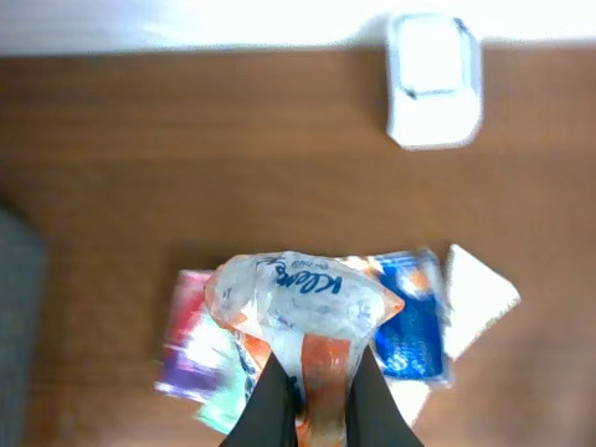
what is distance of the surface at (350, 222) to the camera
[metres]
0.472 m

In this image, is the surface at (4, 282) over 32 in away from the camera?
no

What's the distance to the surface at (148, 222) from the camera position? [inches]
19.5 in

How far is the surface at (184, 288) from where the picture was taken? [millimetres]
420 mm

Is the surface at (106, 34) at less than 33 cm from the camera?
no

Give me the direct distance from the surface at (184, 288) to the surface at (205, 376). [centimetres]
8.9 cm

